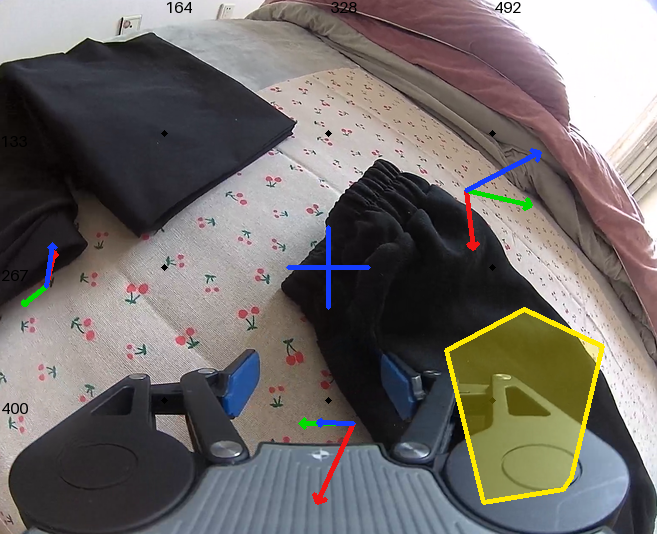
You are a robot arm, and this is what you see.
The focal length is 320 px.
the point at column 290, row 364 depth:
18.5 cm
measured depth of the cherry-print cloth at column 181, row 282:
18.4 cm
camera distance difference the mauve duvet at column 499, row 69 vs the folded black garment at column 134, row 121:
30.5 cm
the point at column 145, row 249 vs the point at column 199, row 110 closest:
the point at column 145, row 249
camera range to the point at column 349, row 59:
58.5 cm
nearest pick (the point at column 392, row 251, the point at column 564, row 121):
the point at column 392, row 251
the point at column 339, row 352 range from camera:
18.2 cm
